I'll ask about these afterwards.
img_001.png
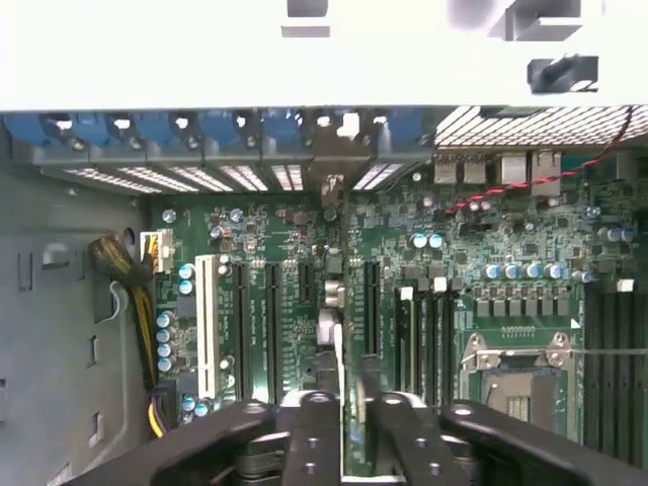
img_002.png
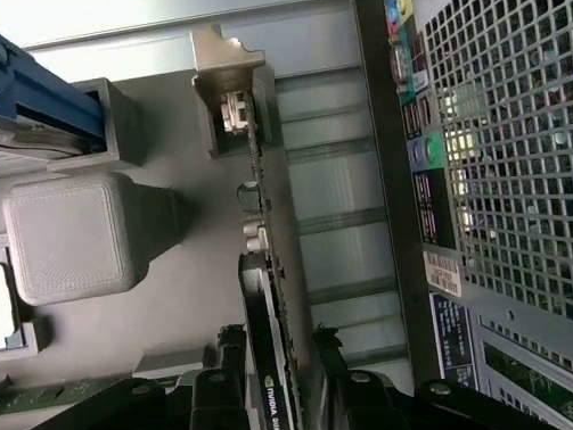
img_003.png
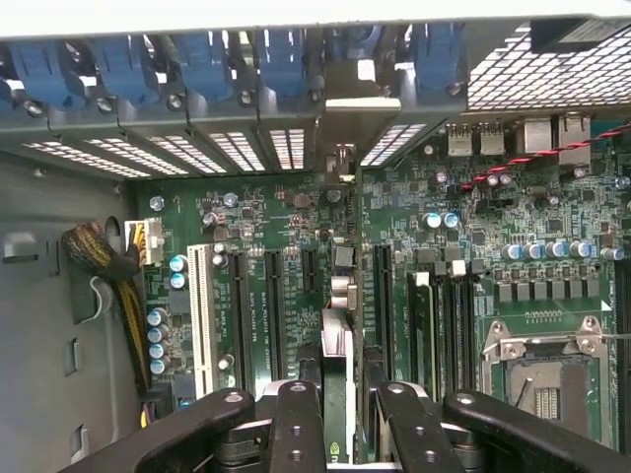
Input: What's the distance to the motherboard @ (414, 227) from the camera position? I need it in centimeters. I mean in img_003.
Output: 22.3 cm
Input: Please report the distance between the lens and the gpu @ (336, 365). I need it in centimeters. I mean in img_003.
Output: 13.6 cm
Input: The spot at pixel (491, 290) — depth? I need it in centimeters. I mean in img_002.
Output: 17.9 cm
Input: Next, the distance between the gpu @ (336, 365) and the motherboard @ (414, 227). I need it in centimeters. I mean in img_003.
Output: 11.3 cm
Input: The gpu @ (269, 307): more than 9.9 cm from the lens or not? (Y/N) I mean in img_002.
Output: Y
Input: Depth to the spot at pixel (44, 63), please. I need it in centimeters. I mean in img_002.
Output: 23.5 cm
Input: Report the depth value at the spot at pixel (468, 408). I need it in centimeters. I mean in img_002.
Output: 9.5 cm
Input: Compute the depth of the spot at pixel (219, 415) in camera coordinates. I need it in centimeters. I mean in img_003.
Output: 9.2 cm
